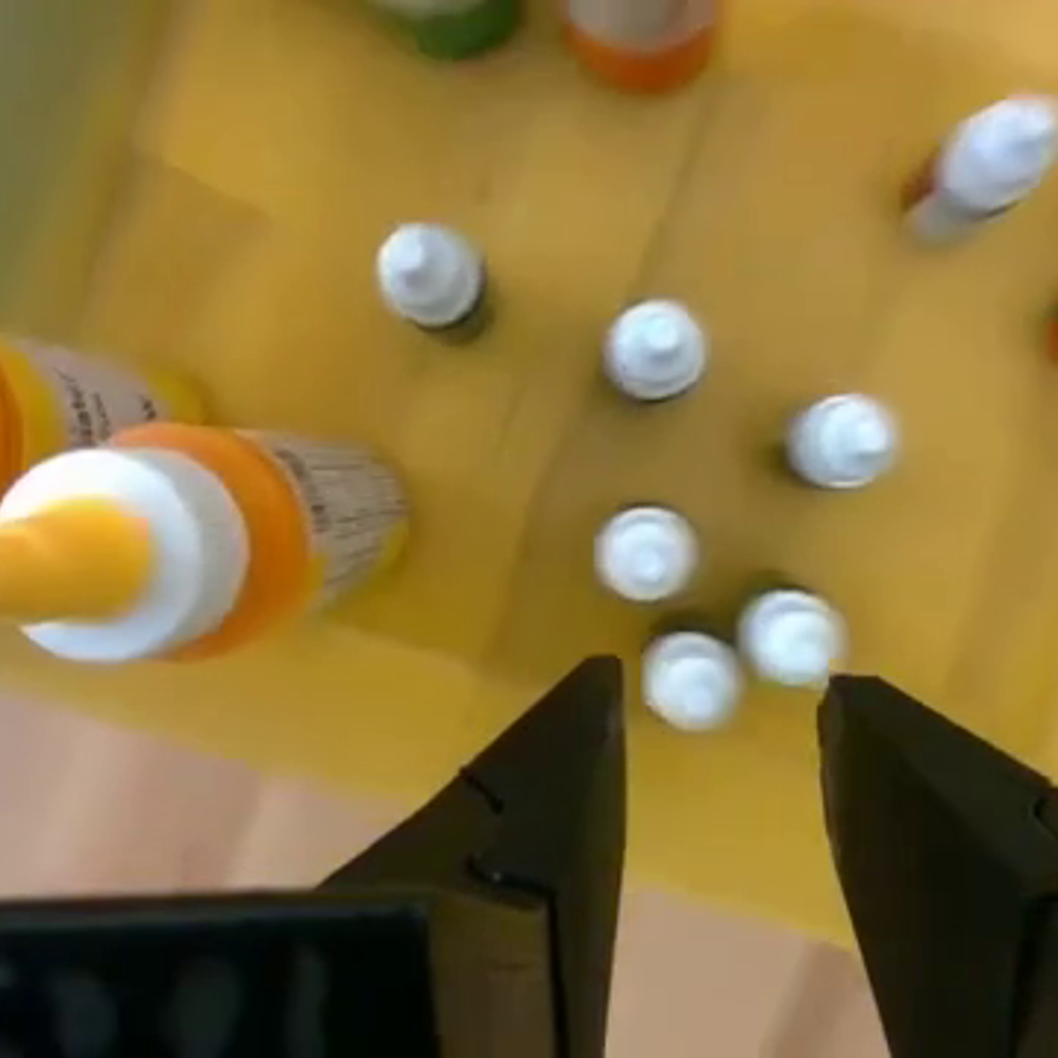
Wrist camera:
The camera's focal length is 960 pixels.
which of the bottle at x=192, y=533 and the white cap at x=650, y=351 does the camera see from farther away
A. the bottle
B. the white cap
B
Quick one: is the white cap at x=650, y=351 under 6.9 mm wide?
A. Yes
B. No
B
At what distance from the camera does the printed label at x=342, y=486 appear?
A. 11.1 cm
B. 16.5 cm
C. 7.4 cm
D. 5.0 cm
B
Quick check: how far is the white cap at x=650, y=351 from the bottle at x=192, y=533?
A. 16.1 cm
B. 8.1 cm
B
